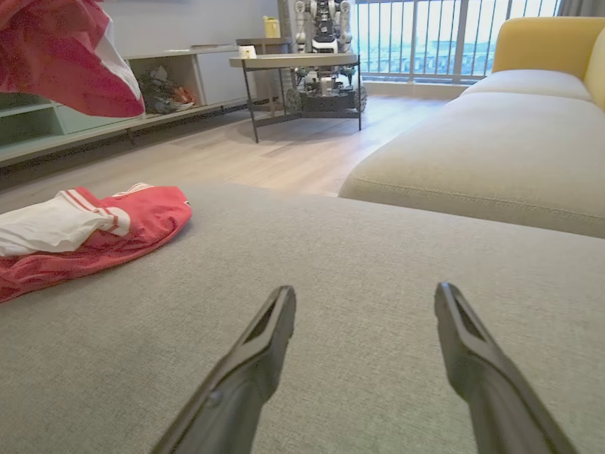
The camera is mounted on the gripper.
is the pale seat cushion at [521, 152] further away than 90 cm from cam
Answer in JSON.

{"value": false}

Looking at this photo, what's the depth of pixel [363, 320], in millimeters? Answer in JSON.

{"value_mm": 242}

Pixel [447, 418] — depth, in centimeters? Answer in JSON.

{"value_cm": 16.8}

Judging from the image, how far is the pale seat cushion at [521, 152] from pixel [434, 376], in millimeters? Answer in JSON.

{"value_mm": 599}

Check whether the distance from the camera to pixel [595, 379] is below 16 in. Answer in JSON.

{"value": true}

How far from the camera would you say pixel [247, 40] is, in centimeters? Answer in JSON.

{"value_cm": 307.6}

